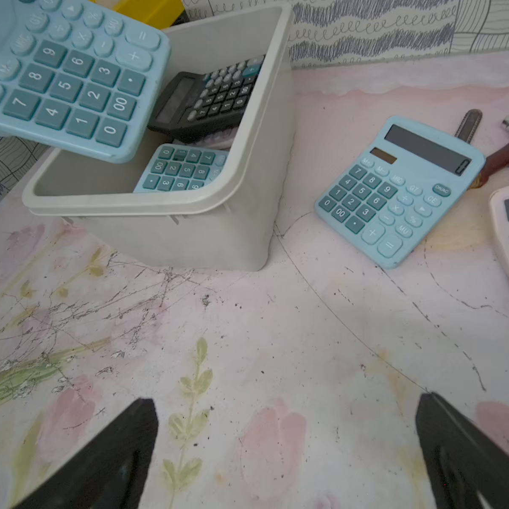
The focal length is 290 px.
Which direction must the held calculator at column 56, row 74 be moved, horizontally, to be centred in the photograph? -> right
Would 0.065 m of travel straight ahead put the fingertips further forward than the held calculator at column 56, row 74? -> nope
